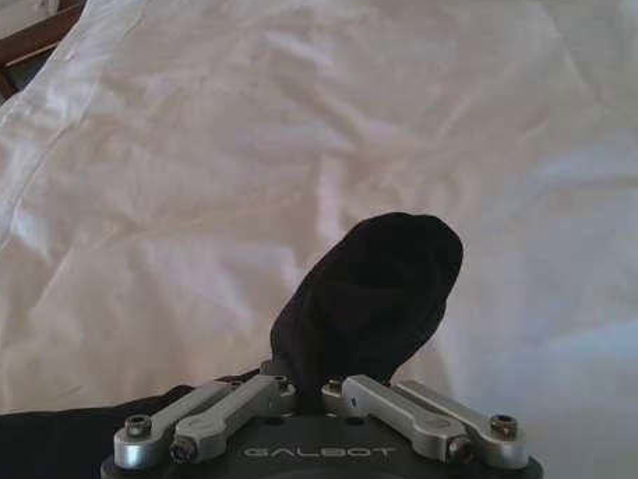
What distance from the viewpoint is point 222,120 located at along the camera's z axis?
652 mm

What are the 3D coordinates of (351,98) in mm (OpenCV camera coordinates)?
(34, -154, 604)

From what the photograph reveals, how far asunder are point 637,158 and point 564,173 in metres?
0.045

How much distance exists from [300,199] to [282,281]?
0.340ft

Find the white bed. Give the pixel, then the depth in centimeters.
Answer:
(422, 88), 57.1 centimeters

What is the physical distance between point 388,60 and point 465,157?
0.201m

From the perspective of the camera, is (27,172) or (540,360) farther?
(27,172)

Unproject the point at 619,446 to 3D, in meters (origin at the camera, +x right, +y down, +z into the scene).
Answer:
(0.145, 0.101, 0.276)

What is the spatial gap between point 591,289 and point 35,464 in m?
0.354

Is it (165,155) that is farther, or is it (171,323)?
(165,155)

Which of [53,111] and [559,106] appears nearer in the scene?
[559,106]

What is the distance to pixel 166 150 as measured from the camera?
646 millimetres

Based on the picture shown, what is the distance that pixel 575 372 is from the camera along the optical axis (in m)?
0.306

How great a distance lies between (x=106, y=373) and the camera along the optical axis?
423mm

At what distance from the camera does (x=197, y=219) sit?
0.536 metres

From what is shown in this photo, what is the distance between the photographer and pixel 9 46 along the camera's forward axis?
1.657m

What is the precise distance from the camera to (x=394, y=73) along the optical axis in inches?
23.80

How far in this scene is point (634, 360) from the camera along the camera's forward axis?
0.976 feet
